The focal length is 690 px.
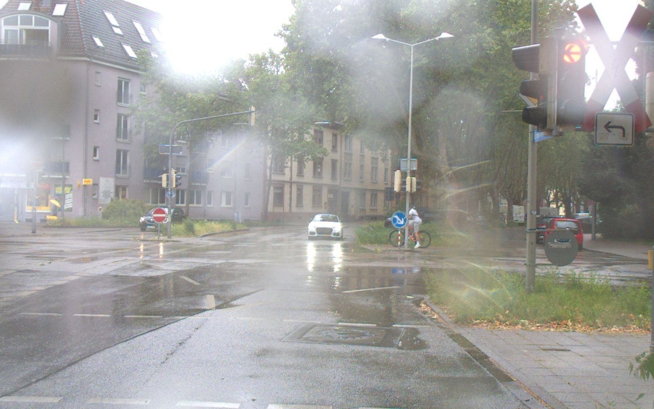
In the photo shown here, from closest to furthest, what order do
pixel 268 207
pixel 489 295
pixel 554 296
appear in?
pixel 489 295 < pixel 554 296 < pixel 268 207

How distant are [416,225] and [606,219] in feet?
68.7

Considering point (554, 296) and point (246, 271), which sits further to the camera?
point (246, 271)

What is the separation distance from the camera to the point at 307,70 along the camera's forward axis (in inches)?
1390

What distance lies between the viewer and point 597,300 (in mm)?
10385

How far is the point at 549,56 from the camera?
7.21 meters

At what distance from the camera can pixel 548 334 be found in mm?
8631

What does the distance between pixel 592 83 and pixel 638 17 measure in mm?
782

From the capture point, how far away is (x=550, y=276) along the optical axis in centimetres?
1157

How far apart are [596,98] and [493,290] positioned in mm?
4396

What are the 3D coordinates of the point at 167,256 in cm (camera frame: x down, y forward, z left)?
(212, 2974, 686)

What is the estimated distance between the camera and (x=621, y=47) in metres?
7.07

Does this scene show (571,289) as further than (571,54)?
Yes

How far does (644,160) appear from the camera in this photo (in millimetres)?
40404

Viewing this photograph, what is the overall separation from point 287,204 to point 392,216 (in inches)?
1947

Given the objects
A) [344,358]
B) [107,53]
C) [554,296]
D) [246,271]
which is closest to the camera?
[554,296]

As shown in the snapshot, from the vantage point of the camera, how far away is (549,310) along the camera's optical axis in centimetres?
959

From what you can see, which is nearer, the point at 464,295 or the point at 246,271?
the point at 464,295

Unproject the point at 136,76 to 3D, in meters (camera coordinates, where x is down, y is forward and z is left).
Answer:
(-10.11, 57.14, 15.73)

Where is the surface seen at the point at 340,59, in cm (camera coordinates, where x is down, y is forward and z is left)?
(-693, 3469, -65)

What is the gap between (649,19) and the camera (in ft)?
23.2

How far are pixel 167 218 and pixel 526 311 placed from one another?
22.1 meters

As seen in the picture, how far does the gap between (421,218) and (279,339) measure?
22943mm
